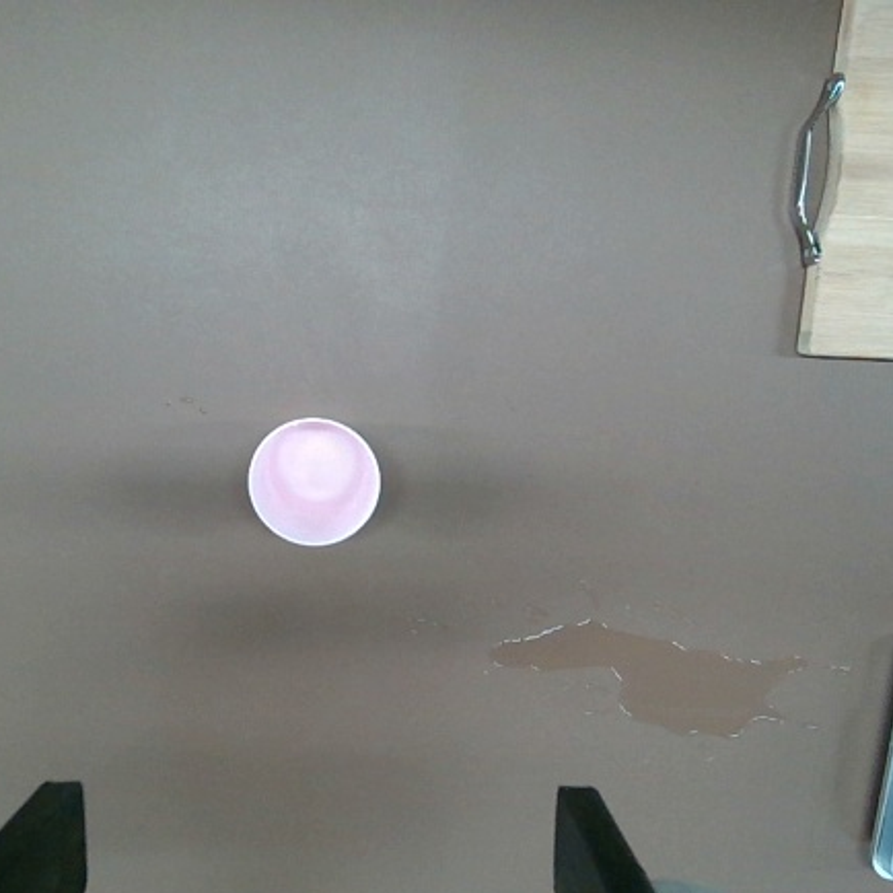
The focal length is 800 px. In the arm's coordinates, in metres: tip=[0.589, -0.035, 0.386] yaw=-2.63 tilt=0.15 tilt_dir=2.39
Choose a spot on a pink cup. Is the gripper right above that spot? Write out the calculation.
Pink cup: pixel (315, 478)
Spot straight below the gripper: (332, 464)
Offset right in the picture ≈ -0.011 m
Offset up in the picture ≈ -0.010 m
Picture right, in the arm's axes = (cos(yaw), sin(yaw)) = (cos(-2.63), sin(-2.63)) = (-0.872, -0.490)
Picture up, in the arm's axes = (-sin(yaw), cos(yaw)) = (0.490, -0.872)
Move = offset right × picture right + offset up × picture up = -0.011 × (-0.872, -0.490) + (-0.010) × (0.490, -0.872) = (0.005, 0.014) m
Target = tip + move = (0.589, -0.035) + (0.005, 0.014) = (0.594, -0.021) m
Distance to move = √(0.005² + 0.014²) = 0.015 m
Lined up (within 0.02 m)? 0.015 < 0.02, so yes
